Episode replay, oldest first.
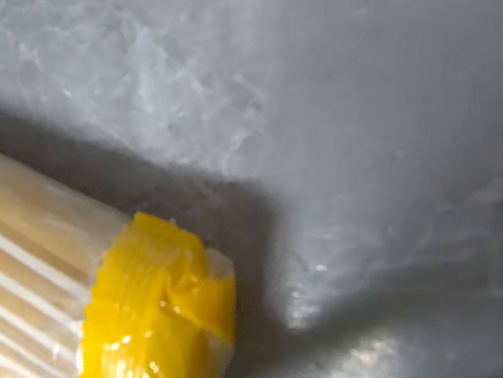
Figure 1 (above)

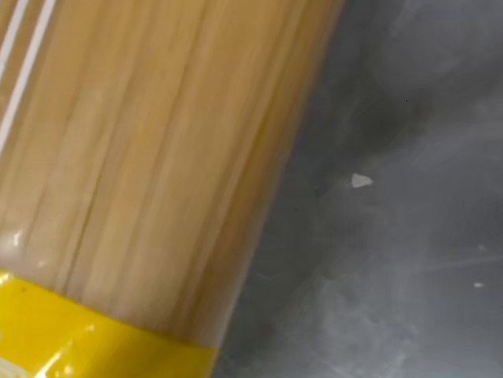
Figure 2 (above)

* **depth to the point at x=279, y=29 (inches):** 4.7
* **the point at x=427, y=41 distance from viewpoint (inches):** 5.3
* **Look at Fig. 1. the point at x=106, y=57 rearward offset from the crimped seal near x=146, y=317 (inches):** 0.9
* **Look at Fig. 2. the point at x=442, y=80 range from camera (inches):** 5.2
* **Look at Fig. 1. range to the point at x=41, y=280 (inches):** 3.6
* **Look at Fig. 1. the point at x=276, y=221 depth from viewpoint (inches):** 3.6
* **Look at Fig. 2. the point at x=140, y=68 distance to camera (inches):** 4.7
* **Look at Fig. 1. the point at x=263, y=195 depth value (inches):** 3.6
